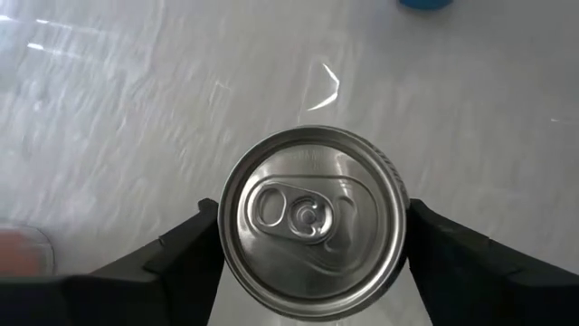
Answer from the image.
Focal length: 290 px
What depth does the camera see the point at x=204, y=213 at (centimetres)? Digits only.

9.3

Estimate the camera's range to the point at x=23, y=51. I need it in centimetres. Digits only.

22.6

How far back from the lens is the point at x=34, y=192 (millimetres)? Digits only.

215

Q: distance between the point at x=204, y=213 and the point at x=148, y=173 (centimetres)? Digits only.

14.7

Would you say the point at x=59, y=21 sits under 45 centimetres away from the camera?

yes

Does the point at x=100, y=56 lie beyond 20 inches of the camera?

no

